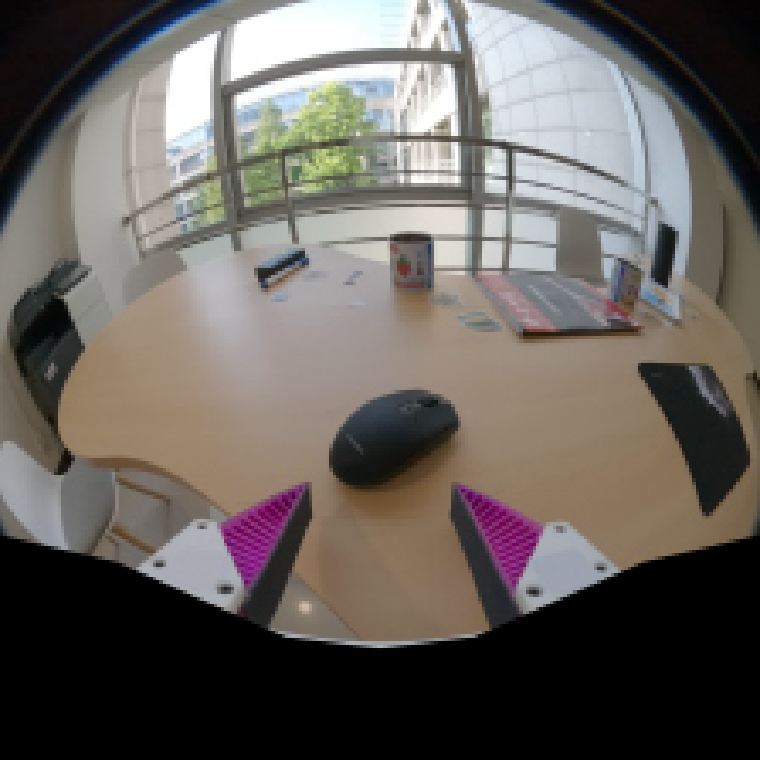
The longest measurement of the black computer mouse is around 10.5 cm.
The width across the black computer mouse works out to 6.0 cm.
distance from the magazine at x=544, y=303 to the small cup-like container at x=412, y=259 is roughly 22.0 cm
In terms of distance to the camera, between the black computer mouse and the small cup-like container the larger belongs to the small cup-like container.
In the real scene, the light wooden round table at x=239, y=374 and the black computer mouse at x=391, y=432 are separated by 21.9 cm, point to point.
